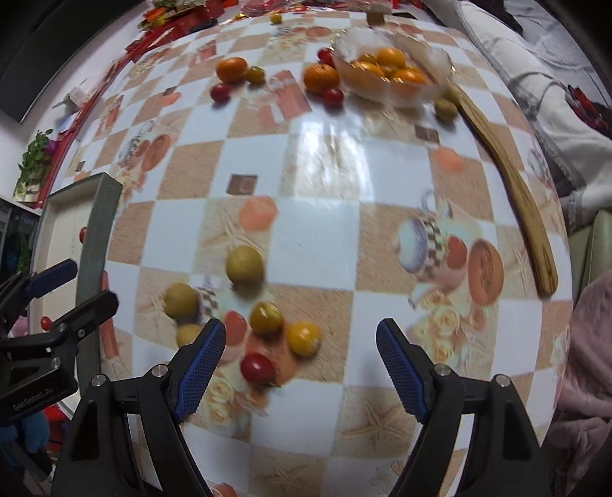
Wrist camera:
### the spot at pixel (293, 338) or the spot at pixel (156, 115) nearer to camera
the spot at pixel (293, 338)

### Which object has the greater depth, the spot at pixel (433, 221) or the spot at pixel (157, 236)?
the spot at pixel (157, 236)

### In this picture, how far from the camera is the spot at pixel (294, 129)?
approximately 0.190 metres

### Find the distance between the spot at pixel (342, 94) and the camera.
approximately 0.177 metres

